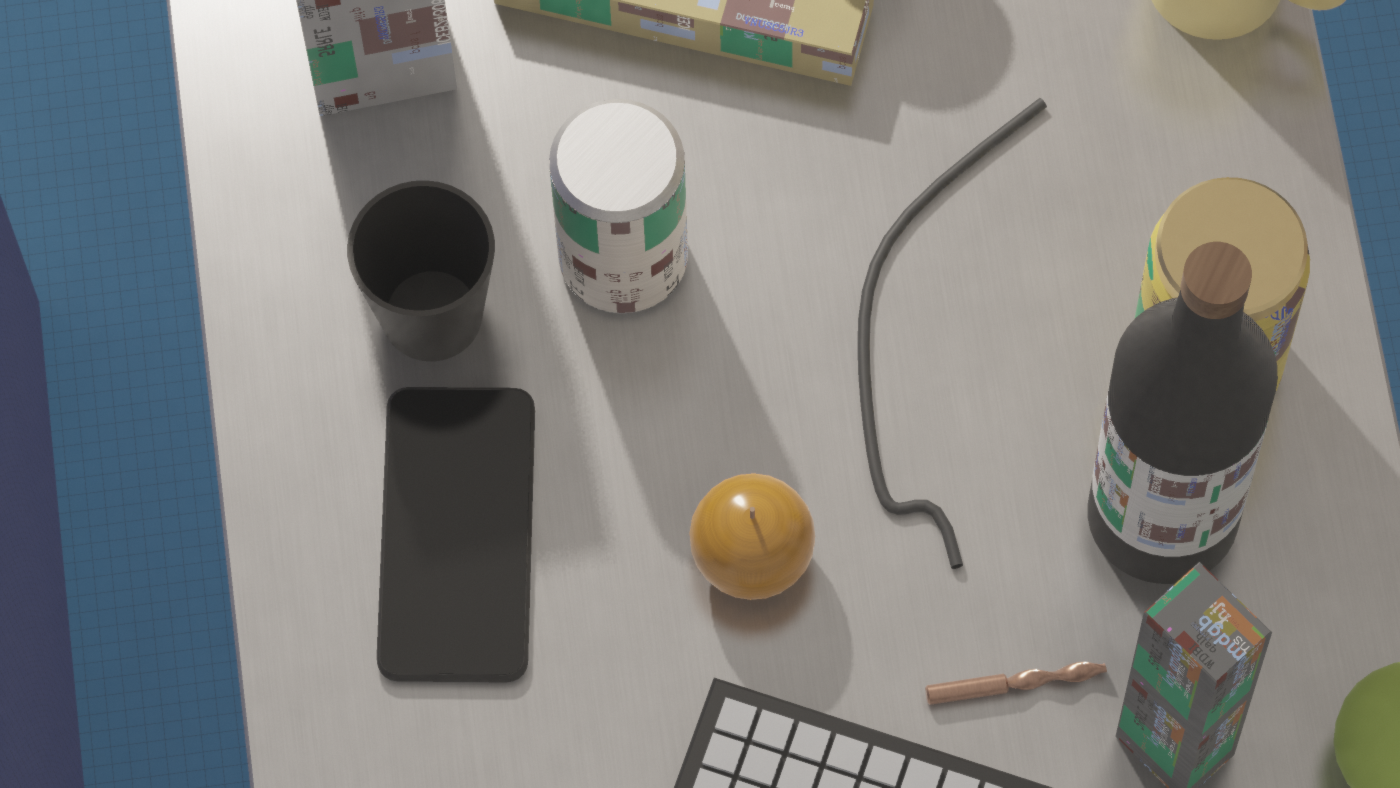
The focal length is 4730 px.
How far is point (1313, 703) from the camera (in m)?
2.32
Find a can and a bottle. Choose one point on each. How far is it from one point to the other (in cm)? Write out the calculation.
Can: at (619, 205), depth ≈ 228.8 cm
Bottle: at (1183, 424), depth ≈ 216.0 cm
Difference across the image ≈ 28.0 cm
Depth difference = 228.8 − 216.0 = 12.8 cm
Straight-line distance = √(difference across the image² + depth difference²) = √(28.0² + 12.8²) = 30.8 cm
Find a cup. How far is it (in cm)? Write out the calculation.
Position in the image: (424, 266)
Edges: (386, 189), (473, 339)
Apparent span = √((473 − 386)² + (339 − 189)²) = 173 px
Actual span ≈ 9.1 cm
Distance = focal length × actual span ÷ apparent span = 4730 × 9.1 ÷ 173 = 248.8 cm
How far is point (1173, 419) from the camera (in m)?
2.16
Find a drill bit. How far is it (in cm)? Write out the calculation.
Position in the image: (1006, 683)
Edges: (926, 695), (1105, 667)
Apparent span = √((1105 − 926)² + (695 − 667)²) = 181 px
Actual span ≈ 8.9 cm
Distance = focal length × actual span ÷ apparent span = 4730 × 8.9 ÷ 181 = 232.6 cm
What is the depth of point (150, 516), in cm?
315.8
